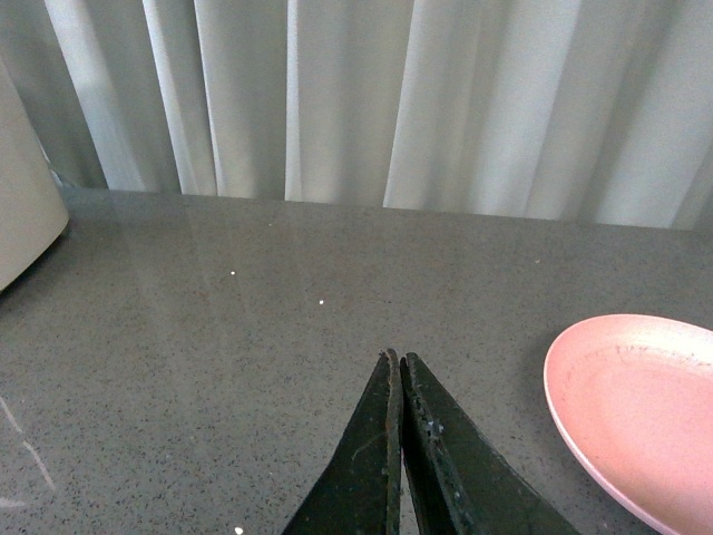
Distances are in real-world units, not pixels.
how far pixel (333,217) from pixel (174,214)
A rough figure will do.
about 24cm
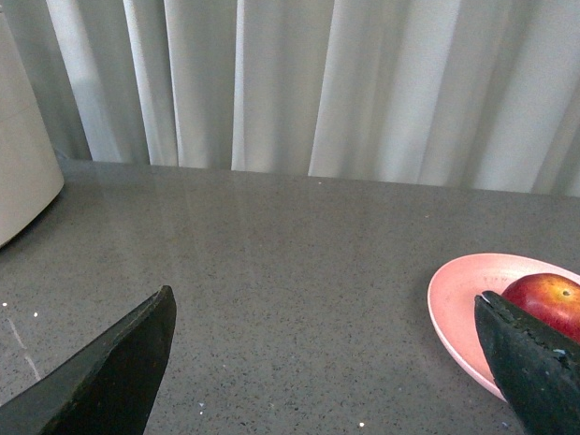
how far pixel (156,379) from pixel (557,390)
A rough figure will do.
about 9cm
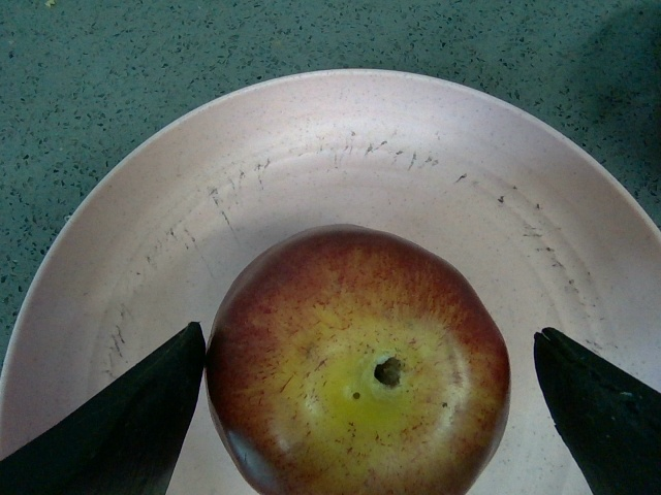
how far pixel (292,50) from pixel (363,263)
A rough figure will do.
about 16cm
